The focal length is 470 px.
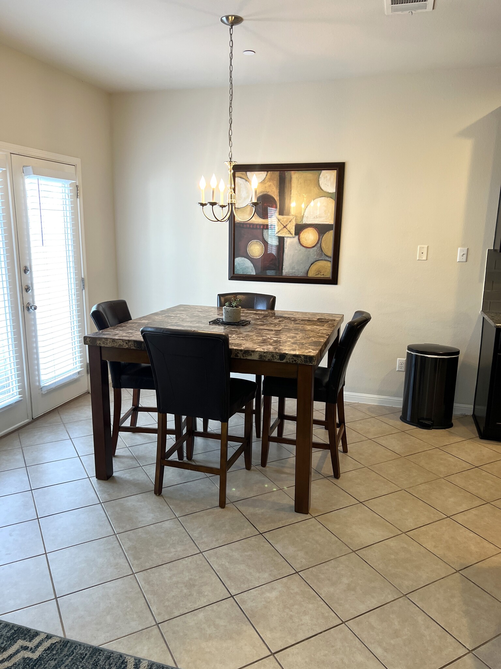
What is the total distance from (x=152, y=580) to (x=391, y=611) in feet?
3.05

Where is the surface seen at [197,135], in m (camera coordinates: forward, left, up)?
(4.14, 0.46, 1.74)

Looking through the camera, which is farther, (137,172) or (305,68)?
(137,172)

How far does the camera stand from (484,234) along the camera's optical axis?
362cm

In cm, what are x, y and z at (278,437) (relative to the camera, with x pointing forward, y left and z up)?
(284, -17, -62)

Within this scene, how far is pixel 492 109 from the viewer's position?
137 inches

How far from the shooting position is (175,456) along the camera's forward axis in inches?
121

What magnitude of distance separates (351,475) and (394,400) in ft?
4.67

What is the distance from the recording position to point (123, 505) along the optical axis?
2.44 m

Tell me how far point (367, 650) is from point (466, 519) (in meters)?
1.04

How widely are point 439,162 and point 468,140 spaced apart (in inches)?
9.7

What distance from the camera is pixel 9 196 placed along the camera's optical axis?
10.4 ft

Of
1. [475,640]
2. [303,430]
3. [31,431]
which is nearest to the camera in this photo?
[475,640]

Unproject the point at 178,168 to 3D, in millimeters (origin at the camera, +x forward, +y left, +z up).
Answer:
(4238, 641, 1482)

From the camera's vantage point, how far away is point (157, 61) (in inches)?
135

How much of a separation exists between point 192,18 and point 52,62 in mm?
1331

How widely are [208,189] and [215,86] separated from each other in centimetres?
83

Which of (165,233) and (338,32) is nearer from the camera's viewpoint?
(338,32)

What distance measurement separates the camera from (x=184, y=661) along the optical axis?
5.08ft

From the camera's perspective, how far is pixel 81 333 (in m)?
4.10

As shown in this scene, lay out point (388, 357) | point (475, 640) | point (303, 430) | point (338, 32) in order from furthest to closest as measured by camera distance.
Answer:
point (388, 357)
point (338, 32)
point (303, 430)
point (475, 640)

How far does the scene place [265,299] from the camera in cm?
366

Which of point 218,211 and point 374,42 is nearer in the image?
point 374,42
